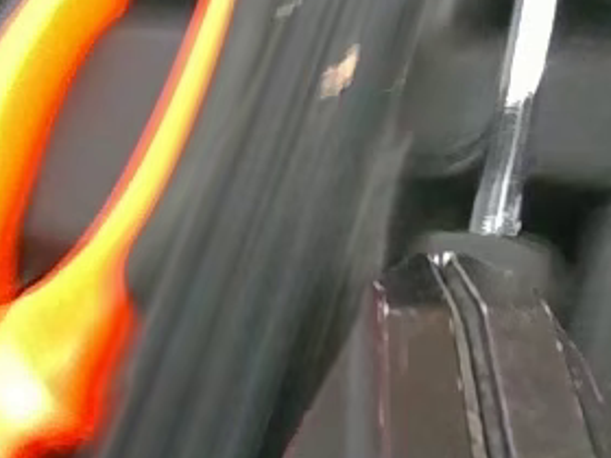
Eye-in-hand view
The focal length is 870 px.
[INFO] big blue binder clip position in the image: big blue binder clip not found
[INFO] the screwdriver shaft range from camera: 0.124 m
